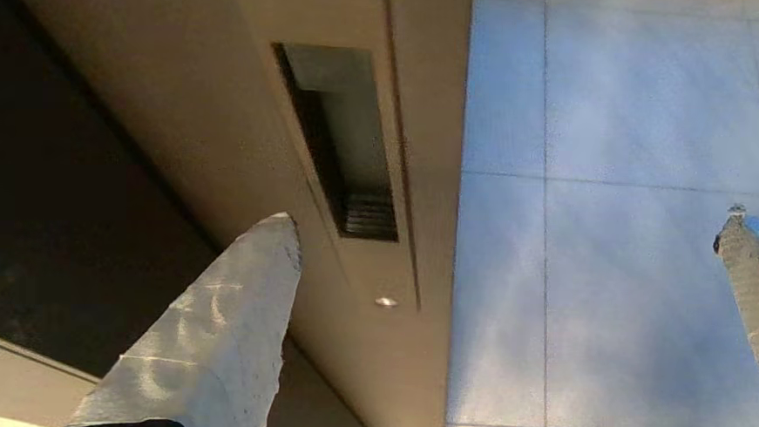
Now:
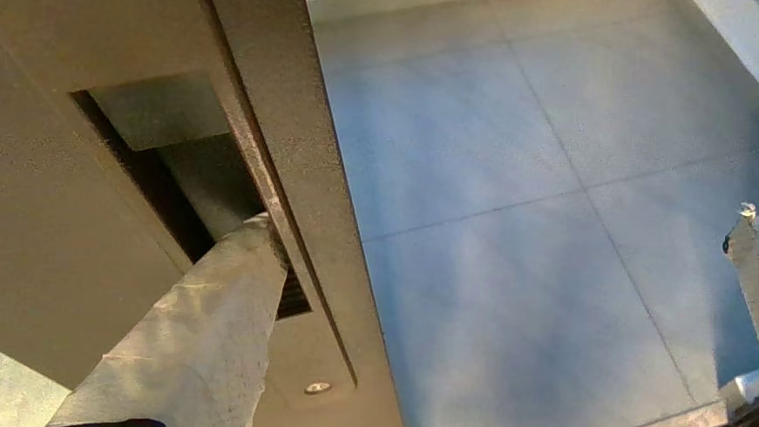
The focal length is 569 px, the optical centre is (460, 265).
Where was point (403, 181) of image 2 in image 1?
[605, 133]
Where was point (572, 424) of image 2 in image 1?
[704, 417]
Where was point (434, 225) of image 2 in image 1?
[624, 185]
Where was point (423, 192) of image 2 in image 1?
[622, 149]
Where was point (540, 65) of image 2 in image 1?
out of view
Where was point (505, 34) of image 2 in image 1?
[749, 12]
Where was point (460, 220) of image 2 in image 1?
[651, 188]
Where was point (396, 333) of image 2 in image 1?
[562, 275]
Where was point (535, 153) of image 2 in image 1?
[744, 145]
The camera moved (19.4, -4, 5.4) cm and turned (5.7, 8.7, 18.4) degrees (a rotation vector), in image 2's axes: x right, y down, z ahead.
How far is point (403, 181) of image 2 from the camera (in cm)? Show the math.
In image 1: (605, 133)
Lens distortion: small
Corrected for the turn = (605, 133) rotated by (-5.7, -8.7, -18.4) degrees = (477, 169)
Disparity in x = 477 - 403 = 74 px
Pixels from centre = 477 - 460 = 17 px
Depth = (focal length * move right - pixels from centre * move ahead) / disparity = (569 * 19.4 - 17 * 5.4) / 74 = (11038.6 - 91.8) / 74 = 10946.8 / 74 = 147.9 cm
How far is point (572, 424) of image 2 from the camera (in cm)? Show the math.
In image 1: (704, 417)
Lens distortion: small
Corrected for the turn = (704, 417) rotated by (-5.7, -8.7, -18.4) degrees = (655, 398)
Disparity in x = 655 - 572 = 83 px
Pixels from centre = 655 - 460 = 195 px
Depth = (focal length * move right - pixels from centre * move ahead) / disparity = (569 * 19.4 - 195 * 5.4) / 83 = (11038.6 - 1053) / 83 = 9985.6 / 83 = 120.3 cm
